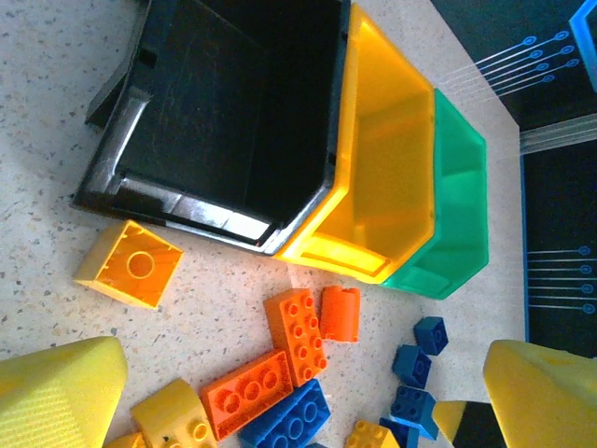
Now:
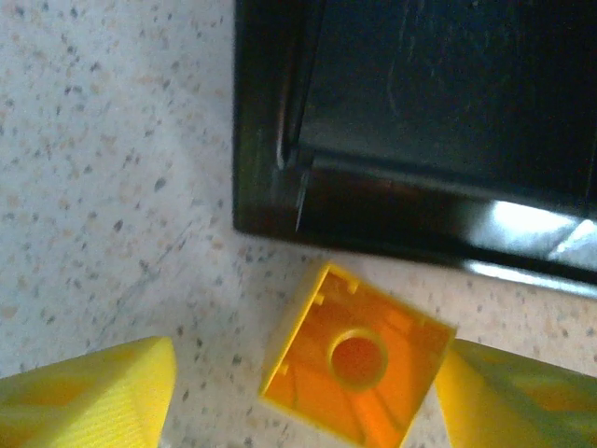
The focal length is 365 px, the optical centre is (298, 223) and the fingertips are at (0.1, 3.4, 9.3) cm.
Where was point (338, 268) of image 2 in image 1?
[134, 223]
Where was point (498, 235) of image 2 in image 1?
[201, 216]
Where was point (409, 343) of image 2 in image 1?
[163, 257]
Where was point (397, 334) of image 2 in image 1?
[158, 253]
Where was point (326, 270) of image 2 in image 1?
[128, 223]
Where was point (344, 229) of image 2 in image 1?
[134, 208]
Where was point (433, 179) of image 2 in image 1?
[175, 189]
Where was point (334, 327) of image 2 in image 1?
[130, 249]
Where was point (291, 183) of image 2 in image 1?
[113, 183]
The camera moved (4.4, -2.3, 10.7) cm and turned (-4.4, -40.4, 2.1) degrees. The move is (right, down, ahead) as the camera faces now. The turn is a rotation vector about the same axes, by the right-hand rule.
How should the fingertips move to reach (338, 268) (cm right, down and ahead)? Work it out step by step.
Match in image 1: (134, 223)
Lens distortion: small
Without the rotation = (134, 223) rotated by (4.4, 40.4, -2.1) degrees = (404, 195)
Disparity in y = 195 − 268 = -73 px
Pixels from centre = 195 − 223 = -28 px
Depth = (focal length × move down − pixels from centre × move ahead) ÷ disparity = (365 × (-2.3) − (-28) × 10.7) ÷ (-73) = (-839.5 − (-299.6)) ÷ (-73) = -539.9 ÷ (-73) = 7.4 cm
Right of the camera = (x − centre x) × depth ÷ focal length = (338 − 298) × 7.4 ÷ 365 = 0.8 cm
Down from the camera = (y − centre y) × depth ÷ focal length = (268 − 223) × 7.4 ÷ 365 = 0.9 cm
From the fingertips = (right, down, depth) − fingertips = (0.8, 0.9, 7.4) − (0.1, 3.4, 9.3) = (0.7, -2.5, -1.9) cm
Between the fingers? no
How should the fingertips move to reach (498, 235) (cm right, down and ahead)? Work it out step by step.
Match in image 1: (201, 216)
Lens distortion: small
Without the rotation = (201, 216) rotated by (4.4, 40.4, -2.1) degrees = (472, 184)
Disparity in y = 184 − 235 = -51 px
Pixels from centre = 184 − 223 = -39 px
Depth = (focal length × move down − pixels from centre × move ahead) ÷ disparity = (365 × (-2.3) − (-39) × 10.7) ÷ (-51) = (-839.5 − (-417.3)) ÷ (-51) = -422.2 ÷ (-51) = 8.3 cm
Right of the camera = (x − centre x) × depth ÷ focal length = (498 − 298) × 8.3 ÷ 365 = 4.5 cm
Down from the camera = (y − centre y) × depth ÷ focal length = (235 − 223) × 8.3 ÷ 365 = 0.3 cm
From the fingertips = (right, down, depth) − fingertips = (4.5, 0.3, 8.3) − (0.1, 3.4, 9.3) = (4.4, -3.1, -1.0) cm
Between the fingers? no
